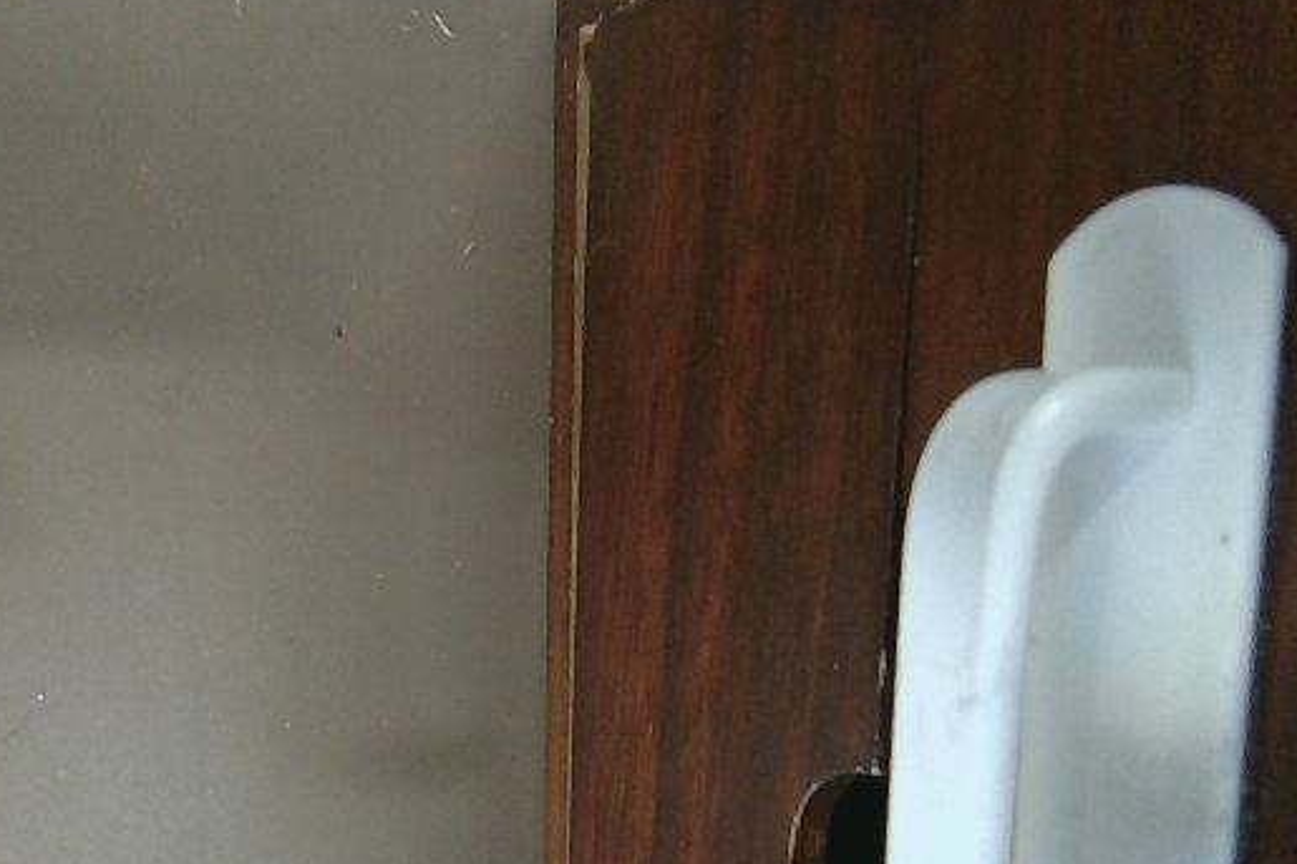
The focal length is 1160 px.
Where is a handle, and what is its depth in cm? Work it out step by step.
Position in the image: (1089, 494)
Endpoints: (898, 669), (1244, 700)
Size in the image = sqrt((1244 - 898)^2 + (700 - 669)^2) = 347 px
Physical size: about 4.0 cm
Distance from the camera = focal length * physical size / size in the image = 1160 * 4.0 / 347 = 13.4 cm
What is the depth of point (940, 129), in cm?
17.0
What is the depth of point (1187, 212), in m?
0.13
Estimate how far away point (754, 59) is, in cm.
20.7
